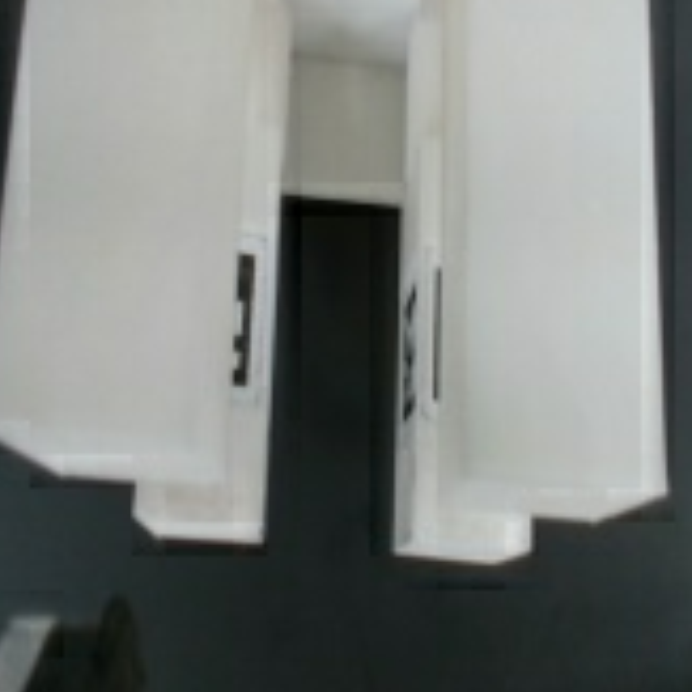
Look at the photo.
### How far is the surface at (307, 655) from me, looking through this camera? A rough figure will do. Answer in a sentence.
In camera coordinates, the surface at (307, 655) has a depth of 10 inches.

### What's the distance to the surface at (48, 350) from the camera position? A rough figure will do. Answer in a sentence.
The surface at (48, 350) appears at a camera distance of 4 inches.

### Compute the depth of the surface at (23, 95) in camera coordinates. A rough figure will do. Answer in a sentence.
Along the camera's viewing axis, the surface at (23, 95) is 4 inches out.

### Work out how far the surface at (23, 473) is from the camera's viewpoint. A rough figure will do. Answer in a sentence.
Measured from the camera, the surface at (23, 473) is 10 inches away.

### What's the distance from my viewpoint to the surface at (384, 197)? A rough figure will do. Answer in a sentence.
The range from the camera to the surface at (384, 197) is 8 inches.

